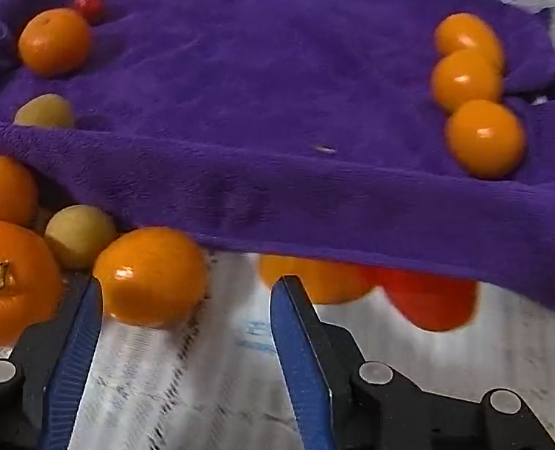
**how far away is point 281,131 from the camera in this shot
Answer in cm. Answer in JSON.**
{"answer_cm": 19.4}

**How far away from the viewer does point 264,435 sit in cm? Answer in JSON.**
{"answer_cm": 12.7}

**Estimate the camera's range to point 237,406. Answer in cm. Answer in JSON.**
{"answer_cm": 13.3}

**i need the depth for point 448,324
Answer in cm. Answer in JSON.**
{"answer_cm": 15.0}

**Say the depth of point 364,381. Answer in cm. Answer in JSON.**
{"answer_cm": 7.9}

